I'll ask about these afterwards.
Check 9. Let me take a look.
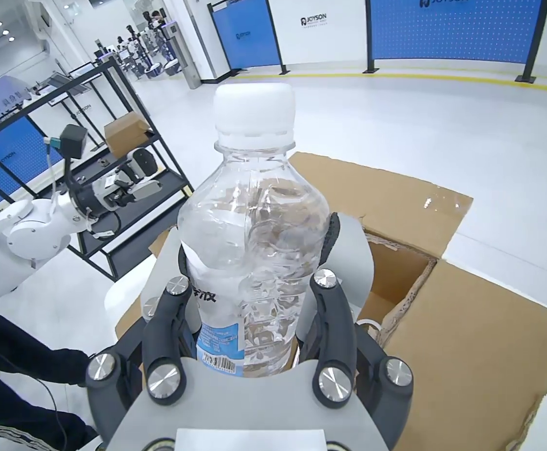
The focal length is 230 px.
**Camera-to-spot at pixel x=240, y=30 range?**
11.7 ft.

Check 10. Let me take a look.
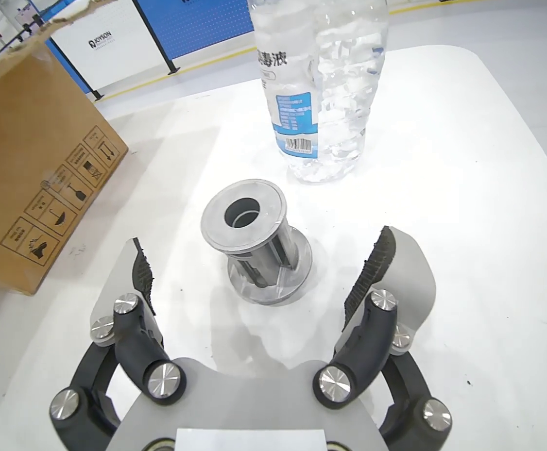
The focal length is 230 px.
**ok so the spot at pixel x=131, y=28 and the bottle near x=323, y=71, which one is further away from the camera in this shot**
The spot at pixel x=131, y=28.

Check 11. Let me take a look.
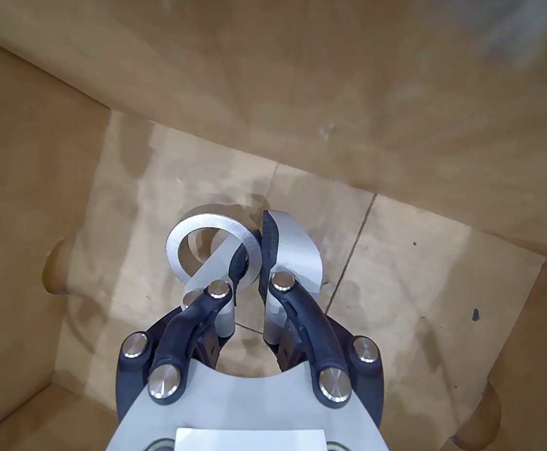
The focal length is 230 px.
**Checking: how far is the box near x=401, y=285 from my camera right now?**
0.5 ft.

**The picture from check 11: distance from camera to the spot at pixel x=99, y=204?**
0.5 ft.

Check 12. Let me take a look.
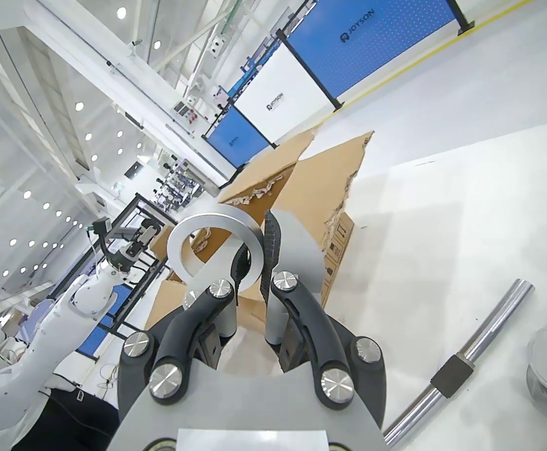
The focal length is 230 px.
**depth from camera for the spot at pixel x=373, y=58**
8.2 ft.

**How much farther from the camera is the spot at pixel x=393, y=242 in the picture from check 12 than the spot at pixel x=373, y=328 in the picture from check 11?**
0.6 ft.

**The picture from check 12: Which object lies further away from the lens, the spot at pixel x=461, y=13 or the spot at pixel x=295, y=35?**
The spot at pixel x=295, y=35.

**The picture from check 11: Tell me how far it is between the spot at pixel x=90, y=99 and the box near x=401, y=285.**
0.7 ft.

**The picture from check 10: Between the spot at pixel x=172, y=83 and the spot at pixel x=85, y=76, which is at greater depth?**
The spot at pixel x=85, y=76.

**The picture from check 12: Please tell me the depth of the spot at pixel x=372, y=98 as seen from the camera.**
8.1 ft.

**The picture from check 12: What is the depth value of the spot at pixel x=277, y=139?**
13.8 ft.

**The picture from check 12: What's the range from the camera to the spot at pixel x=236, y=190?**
1.8 ft.

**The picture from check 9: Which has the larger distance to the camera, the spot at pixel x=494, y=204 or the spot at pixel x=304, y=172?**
The spot at pixel x=494, y=204.

